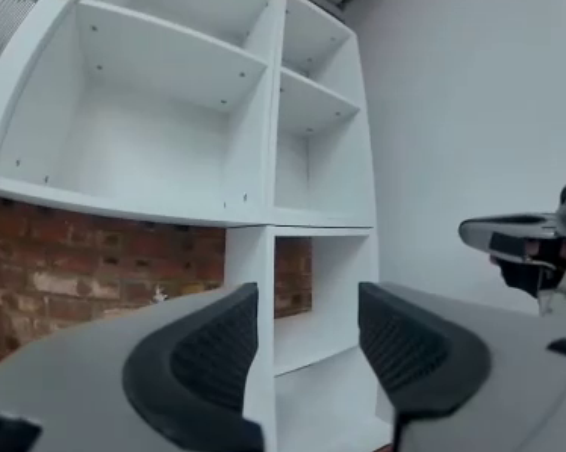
At what distance from the camera does the spot at pixel [268, 297] appear?
approximately 38.6 centimetres
What depth would a depth sensor at the camera report for the spot at pixel [118, 35]?
approximately 29.2 centimetres
How far away from the viewer does the spot at pixel [478, 174] sit?
approximately 56.7 centimetres
Ranking the spot at pixel [353, 360] and the spot at pixel [416, 103] by distance from the camera, which comes out farther?
the spot at pixel [416, 103]
